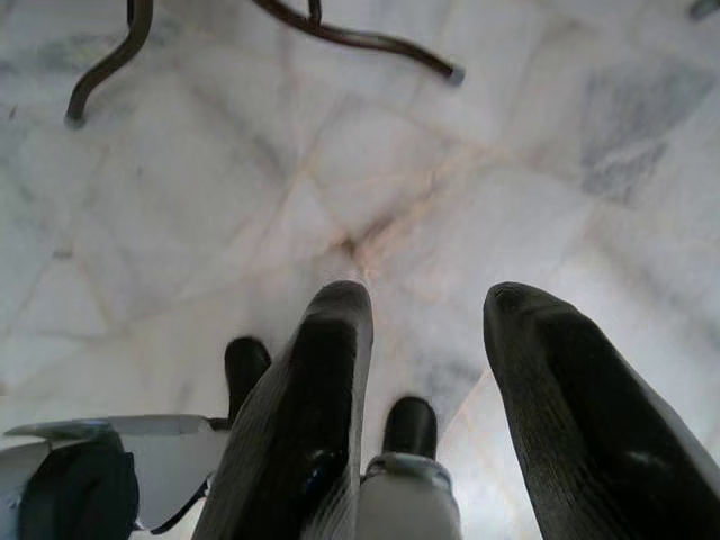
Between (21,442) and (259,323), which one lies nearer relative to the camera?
(21,442)

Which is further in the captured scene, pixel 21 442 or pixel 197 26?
pixel 197 26

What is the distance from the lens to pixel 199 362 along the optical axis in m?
0.688

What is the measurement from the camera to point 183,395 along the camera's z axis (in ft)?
2.241

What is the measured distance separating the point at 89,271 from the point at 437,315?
563mm

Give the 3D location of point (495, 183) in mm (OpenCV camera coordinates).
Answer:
(207, -127, 691)

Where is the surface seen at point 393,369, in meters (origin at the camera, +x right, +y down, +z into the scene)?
(0.048, 0.149, 0.657)

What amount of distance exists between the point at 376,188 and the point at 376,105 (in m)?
0.140

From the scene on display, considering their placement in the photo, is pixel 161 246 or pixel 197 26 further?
pixel 197 26

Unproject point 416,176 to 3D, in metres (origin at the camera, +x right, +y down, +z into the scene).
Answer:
(0.088, -0.141, 0.703)

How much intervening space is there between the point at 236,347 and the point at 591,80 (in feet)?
2.249

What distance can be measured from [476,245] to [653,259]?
0.254 metres

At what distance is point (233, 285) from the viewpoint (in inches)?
27.68

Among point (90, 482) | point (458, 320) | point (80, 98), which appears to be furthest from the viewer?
point (80, 98)

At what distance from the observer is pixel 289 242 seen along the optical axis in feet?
2.316

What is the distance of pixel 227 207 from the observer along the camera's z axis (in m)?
0.728

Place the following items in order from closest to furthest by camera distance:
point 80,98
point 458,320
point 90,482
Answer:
point 90,482, point 458,320, point 80,98

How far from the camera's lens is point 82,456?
11.16 inches

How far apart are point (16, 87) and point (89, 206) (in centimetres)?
32.2

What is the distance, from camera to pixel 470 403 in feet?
2.087

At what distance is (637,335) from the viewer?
0.641m

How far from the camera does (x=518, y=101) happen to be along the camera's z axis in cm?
70.9

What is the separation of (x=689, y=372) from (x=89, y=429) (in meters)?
0.720
